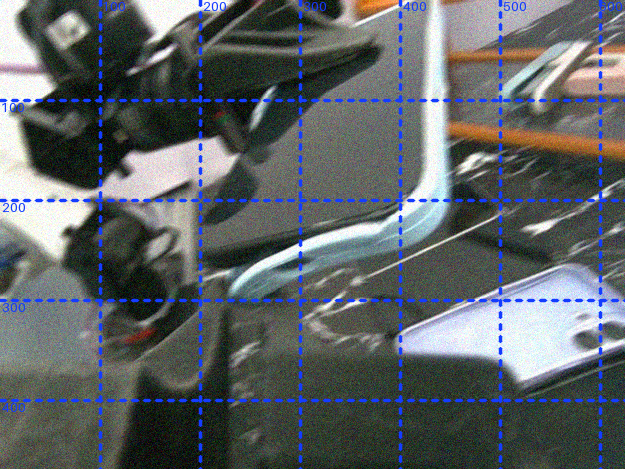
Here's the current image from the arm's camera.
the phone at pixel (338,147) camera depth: 124 mm
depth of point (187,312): 484 mm
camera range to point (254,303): 122 mm
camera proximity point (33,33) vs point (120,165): Point (33,33)
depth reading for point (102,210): 416 mm
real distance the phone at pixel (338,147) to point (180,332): 68 mm
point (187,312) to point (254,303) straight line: 391 mm
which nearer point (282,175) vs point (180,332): Point (180,332)
